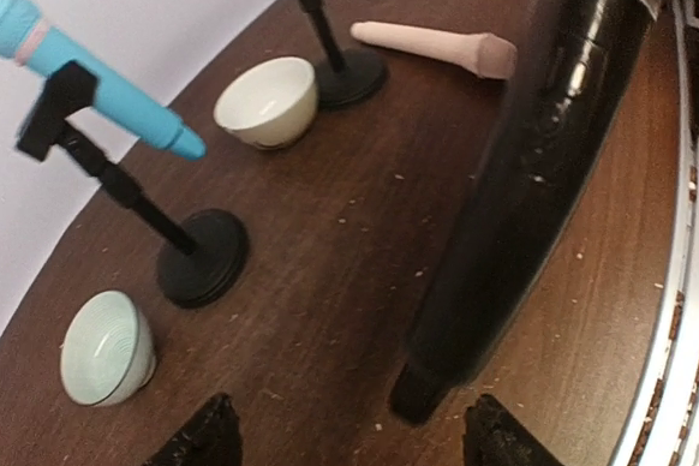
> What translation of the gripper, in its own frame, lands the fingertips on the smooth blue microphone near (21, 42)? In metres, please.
left by 0.205 / up by 0.106 / forward by 0.141
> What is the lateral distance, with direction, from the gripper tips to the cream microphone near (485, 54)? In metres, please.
right by 0.137
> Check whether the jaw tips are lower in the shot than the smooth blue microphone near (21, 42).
yes
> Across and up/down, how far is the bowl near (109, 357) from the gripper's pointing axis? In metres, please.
left by 0.237 / down by 0.184
